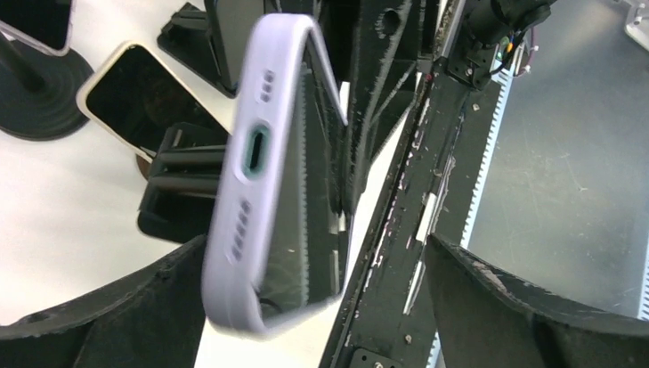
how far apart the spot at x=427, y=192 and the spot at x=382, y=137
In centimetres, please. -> about 36.3 cm
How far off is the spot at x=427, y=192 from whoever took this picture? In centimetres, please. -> about 53.7 cm
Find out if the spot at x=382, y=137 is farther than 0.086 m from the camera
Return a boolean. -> true
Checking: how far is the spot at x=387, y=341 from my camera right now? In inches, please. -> about 18.8 in
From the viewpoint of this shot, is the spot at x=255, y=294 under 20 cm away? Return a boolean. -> true
